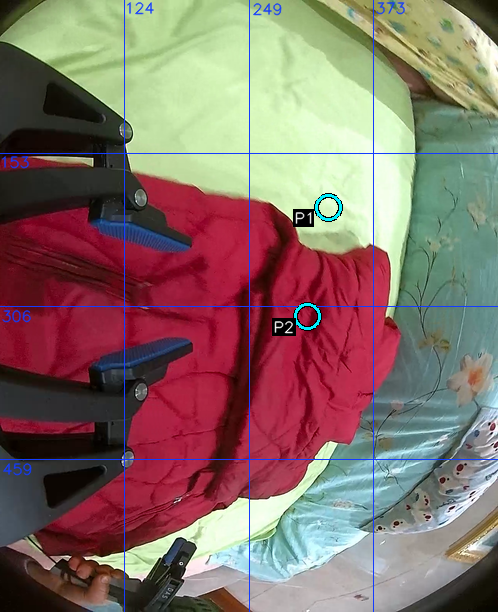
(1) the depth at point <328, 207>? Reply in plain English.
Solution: I'd say 270 mm.
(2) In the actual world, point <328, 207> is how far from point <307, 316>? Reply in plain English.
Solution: My estimate is 148 mm.
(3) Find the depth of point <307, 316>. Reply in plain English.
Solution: It's roughly 217 mm from the lens.
